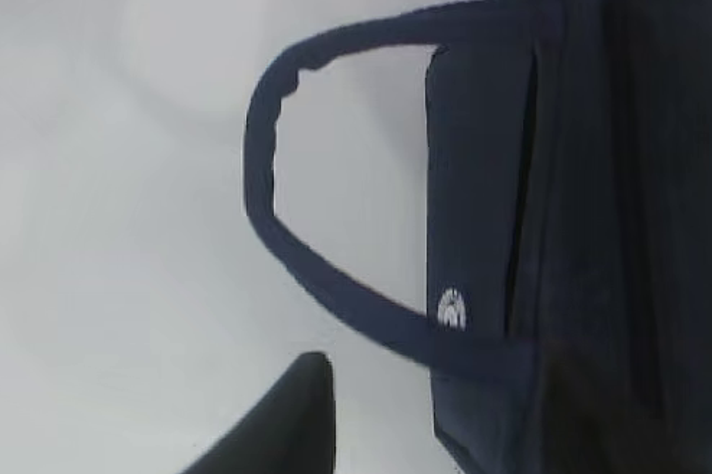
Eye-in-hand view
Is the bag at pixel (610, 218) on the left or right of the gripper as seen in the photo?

right

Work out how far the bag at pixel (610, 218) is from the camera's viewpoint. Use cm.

23.1 cm

